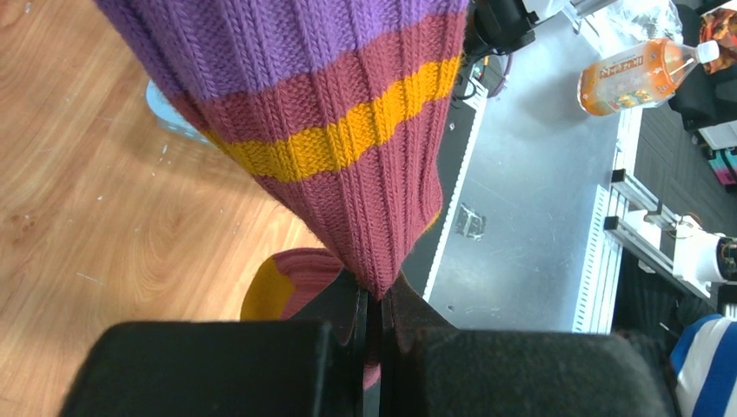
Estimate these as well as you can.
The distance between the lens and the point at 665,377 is 0.842m.
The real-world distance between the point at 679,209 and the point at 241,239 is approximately 3.662m.
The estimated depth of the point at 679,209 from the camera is 2.982m.
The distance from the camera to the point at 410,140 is 0.080m.
